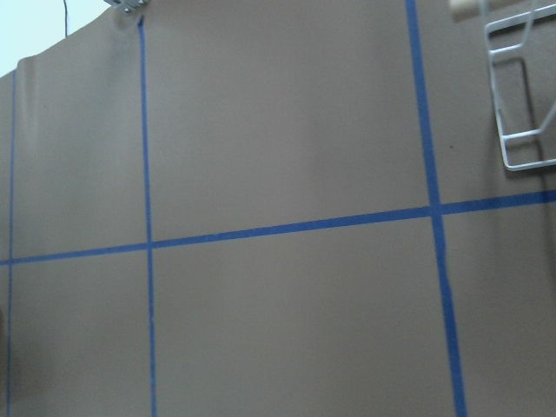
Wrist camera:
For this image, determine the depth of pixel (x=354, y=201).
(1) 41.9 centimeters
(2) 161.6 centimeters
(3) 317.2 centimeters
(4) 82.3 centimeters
1
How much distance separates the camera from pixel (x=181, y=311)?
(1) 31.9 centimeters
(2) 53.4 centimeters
2
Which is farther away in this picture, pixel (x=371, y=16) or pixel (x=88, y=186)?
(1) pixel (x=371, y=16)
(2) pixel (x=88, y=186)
2
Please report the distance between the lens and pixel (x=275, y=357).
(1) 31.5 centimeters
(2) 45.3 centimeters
2
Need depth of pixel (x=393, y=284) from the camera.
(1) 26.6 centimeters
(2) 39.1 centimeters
2
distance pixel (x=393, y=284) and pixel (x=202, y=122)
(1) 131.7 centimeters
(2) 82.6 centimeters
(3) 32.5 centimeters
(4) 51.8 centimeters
3
